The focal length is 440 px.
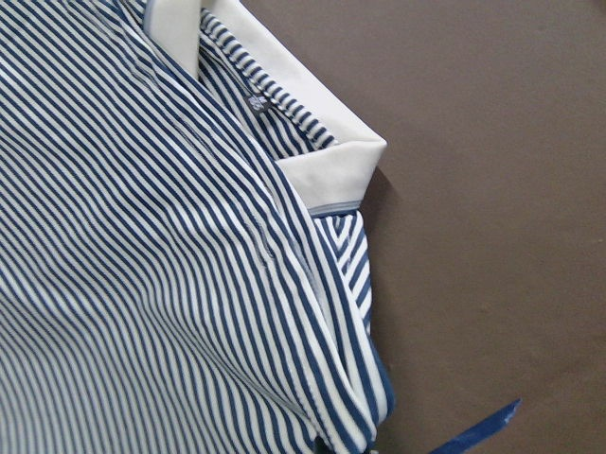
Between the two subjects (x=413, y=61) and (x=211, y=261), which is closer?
(x=211, y=261)

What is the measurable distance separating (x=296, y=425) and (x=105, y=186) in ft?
0.618

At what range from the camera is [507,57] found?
0.855 ft

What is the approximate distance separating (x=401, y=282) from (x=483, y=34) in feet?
0.516

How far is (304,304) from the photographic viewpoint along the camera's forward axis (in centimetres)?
22.0

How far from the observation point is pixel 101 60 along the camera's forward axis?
286mm

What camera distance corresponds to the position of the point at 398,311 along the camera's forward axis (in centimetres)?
26.7

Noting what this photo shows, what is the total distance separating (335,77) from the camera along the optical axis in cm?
27.5

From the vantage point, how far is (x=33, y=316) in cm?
29.7

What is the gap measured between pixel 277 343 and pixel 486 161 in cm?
16.2

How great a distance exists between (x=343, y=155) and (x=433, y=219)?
67 mm

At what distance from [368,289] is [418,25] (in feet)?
0.540

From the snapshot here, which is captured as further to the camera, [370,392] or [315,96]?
[315,96]

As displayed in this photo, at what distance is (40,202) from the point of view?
0.977 ft

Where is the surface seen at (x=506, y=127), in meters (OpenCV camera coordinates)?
(0.120, -0.059, 0.260)

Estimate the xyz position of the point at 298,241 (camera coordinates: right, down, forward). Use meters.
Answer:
(-0.003, 0.009, 0.232)

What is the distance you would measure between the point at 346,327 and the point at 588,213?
159 millimetres

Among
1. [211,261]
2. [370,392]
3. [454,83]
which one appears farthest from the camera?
[454,83]

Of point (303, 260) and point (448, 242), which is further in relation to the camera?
point (448, 242)

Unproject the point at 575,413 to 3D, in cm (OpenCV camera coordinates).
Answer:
(15.7, 10.9, 25.2)

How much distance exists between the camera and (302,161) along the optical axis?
0.845 ft

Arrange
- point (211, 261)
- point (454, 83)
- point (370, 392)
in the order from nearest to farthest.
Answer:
point (370, 392), point (211, 261), point (454, 83)

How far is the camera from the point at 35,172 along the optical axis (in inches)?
11.75
